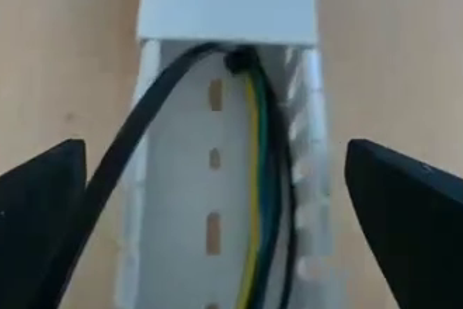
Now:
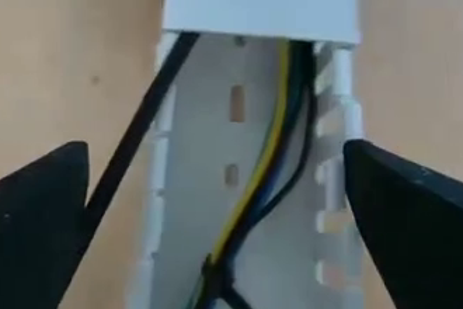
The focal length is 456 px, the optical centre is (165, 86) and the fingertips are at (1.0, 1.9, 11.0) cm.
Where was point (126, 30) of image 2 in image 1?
[100, 67]
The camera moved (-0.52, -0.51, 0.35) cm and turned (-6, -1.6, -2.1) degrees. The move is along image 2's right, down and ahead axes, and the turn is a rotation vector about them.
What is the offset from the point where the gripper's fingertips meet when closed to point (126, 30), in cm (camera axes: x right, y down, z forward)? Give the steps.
Same point in image 1: (100, 67)
Lens distortion: small
With the camera's turn undone = (100, 67) rotated by (6, 1.6, 2.1) degrees = (114, 17)
Parallax in y = 17 − 30 = -13 px
Pixels from centre = 17 − 86 = -69 px
Depth = (focal length × move down − pixels from centre × move ahead) ÷ parallax = (456 × (-0.51) − (-69) × 0.35) ÷ (-13) = (-232.56 − (-24.15)) ÷ (-13) = -208.41 ÷ (-13) = 16.0 cm
Right of the camera = (x − centre x) × depth ÷ focal length = (126 − 165) × 16.0 ÷ 456 = -1.4 cm
Down from the camera = (y − centre y) × depth ÷ focal length = (30 − 86) × 16.0 ÷ 456 = -2.0 cm
From the fingertips = (right, down, depth) − fingertips = (-1.4, -2.0, 16.0) − (1.0, 1.9, 11.0) = (-2.4, -3.9, 5.0) cm
Is that point where the fingertips would close? no
